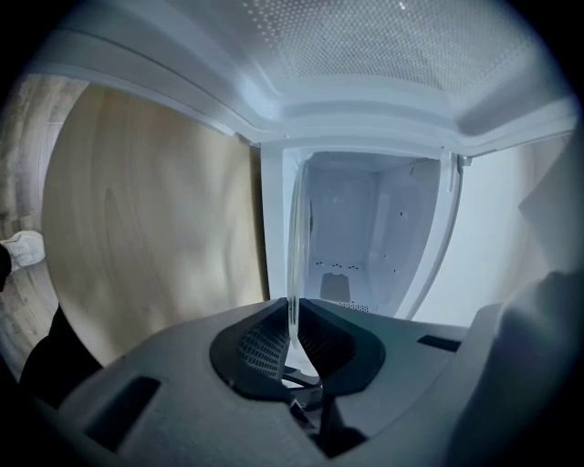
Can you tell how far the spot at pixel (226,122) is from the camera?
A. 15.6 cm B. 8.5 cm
B. 8.5 cm
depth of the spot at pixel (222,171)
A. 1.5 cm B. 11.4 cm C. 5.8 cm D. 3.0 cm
B. 11.4 cm
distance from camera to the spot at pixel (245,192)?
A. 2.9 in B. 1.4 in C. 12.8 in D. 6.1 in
D. 6.1 in
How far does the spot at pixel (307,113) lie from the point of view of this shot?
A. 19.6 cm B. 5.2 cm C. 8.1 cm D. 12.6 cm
C. 8.1 cm
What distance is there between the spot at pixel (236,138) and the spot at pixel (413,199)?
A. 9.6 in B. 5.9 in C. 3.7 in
A. 9.6 in
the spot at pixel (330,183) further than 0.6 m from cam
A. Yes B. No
B. No
